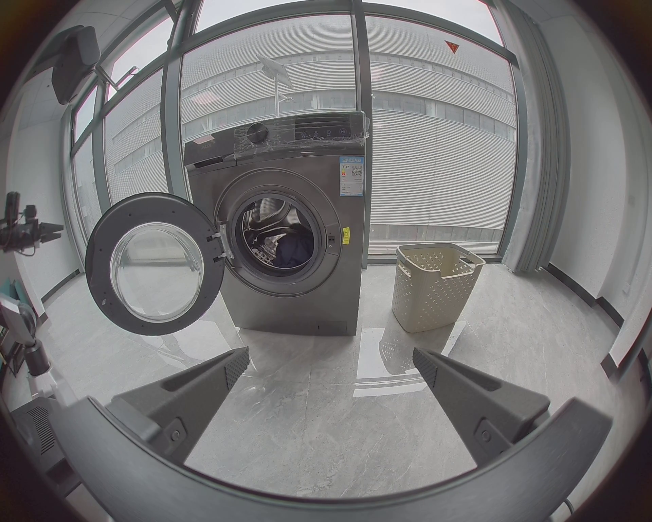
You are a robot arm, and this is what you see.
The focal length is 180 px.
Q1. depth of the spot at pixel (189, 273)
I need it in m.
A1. Approx. 0.488 metres.

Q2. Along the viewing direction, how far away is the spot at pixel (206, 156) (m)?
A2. Approx. 0.444 metres.

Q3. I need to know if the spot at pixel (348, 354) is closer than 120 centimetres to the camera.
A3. Yes.

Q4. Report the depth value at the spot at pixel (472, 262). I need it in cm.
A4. Approx. 73.3 centimetres.

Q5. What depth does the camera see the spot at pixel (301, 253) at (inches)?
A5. Approx. 26.8 inches.

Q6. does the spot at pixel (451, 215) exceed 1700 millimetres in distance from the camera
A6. No.

